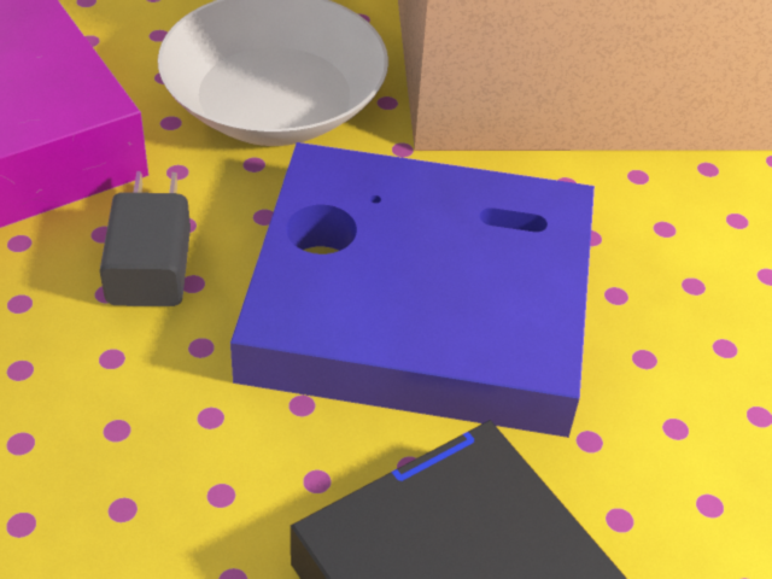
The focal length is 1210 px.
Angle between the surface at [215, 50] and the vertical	42 degrees
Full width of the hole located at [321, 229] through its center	24 mm
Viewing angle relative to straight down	43 degrees
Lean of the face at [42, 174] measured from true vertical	0 degrees
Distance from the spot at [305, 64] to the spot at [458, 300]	155 mm
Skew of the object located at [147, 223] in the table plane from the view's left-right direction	88 degrees
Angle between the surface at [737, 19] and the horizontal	90 degrees
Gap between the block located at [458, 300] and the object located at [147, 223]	25 mm
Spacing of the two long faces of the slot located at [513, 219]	9 mm
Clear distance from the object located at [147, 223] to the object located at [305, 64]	24 mm
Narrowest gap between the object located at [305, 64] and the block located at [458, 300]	5 mm
